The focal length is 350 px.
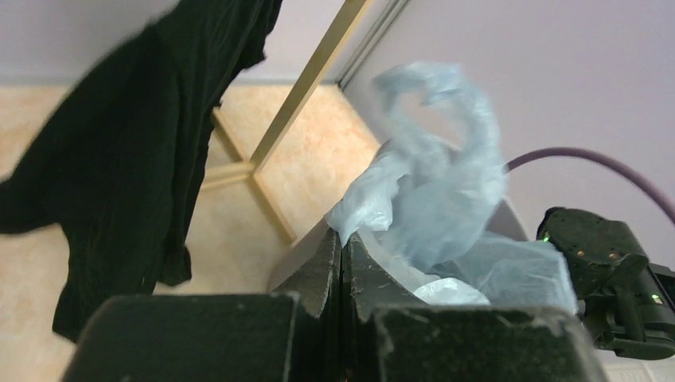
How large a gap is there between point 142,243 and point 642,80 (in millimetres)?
766

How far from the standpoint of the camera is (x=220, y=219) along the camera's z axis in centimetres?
51.3

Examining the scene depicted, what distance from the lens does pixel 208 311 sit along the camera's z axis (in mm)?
33

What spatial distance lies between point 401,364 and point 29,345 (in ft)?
1.454

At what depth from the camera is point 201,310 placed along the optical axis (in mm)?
33

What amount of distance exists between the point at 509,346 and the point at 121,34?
64.6cm

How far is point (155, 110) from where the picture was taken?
12.6cm

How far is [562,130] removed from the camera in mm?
672

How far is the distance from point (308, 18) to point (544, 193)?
2.022 ft

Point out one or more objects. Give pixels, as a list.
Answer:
- film [429,184]

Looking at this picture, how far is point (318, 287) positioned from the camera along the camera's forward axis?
0.084m

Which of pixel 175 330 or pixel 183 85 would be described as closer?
pixel 175 330

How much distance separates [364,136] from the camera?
2.844 feet

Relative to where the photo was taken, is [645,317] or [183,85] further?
[645,317]

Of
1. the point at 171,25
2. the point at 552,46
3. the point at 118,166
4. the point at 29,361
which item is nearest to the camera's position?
the point at 171,25

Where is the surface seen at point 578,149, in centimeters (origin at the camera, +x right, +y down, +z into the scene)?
(45.0, -8.0, 65.2)

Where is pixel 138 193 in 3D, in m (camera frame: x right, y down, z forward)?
(-0.092, 0.001, 0.154)

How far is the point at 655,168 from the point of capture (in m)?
0.594
